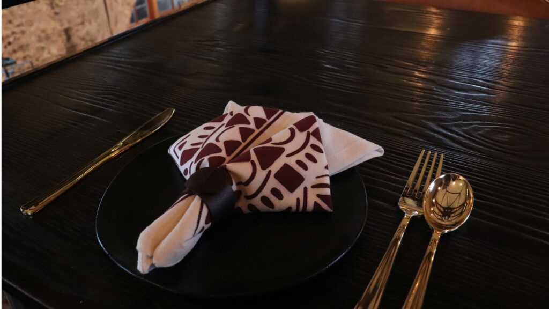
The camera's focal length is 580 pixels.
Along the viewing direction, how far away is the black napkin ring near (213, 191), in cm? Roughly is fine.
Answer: 51 cm
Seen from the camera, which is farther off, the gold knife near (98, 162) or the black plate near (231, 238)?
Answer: The gold knife
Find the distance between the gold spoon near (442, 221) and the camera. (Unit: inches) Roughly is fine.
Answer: 22 in
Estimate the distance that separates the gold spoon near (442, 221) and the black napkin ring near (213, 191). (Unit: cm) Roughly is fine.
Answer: 22 cm
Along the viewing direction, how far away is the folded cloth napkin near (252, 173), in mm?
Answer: 534 mm
